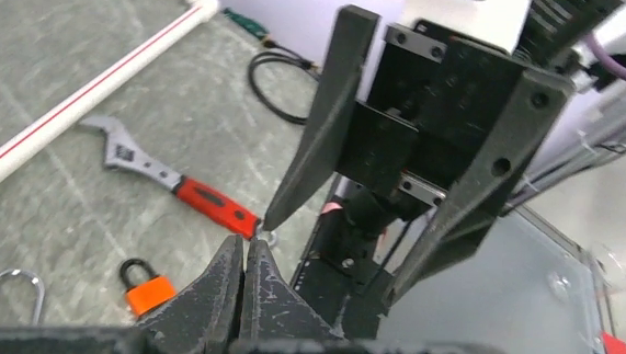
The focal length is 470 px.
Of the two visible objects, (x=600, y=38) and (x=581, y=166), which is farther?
(x=581, y=166)

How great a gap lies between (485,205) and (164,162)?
0.40m

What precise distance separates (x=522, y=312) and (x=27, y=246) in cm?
69.5

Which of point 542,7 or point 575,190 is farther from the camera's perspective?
point 575,190

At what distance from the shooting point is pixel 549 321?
2.571 ft

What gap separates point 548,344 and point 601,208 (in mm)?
451

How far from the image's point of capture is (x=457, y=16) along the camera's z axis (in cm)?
24.5

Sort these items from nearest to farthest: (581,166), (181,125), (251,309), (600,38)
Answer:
(251,309)
(600,38)
(181,125)
(581,166)

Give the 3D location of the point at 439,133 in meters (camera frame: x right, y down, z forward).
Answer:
(0.066, -0.023, 0.258)

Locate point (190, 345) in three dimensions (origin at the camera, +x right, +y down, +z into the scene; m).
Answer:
(-0.018, 0.025, 0.068)

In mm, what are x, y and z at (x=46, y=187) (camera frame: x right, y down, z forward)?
(-263, 11, 443)

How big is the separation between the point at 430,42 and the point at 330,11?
1.906 feet

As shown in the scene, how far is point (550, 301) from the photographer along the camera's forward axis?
82.0cm

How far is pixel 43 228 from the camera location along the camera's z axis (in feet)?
1.37

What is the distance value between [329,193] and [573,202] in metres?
0.67

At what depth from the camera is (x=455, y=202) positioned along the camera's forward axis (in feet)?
0.73

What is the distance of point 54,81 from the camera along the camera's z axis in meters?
0.52

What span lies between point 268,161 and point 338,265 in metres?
0.17

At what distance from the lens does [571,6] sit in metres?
0.27

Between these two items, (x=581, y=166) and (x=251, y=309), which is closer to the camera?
(x=251, y=309)

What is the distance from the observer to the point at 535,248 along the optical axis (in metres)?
0.89

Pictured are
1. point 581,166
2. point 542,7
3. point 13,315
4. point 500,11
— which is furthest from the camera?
point 581,166

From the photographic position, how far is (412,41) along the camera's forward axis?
252 millimetres
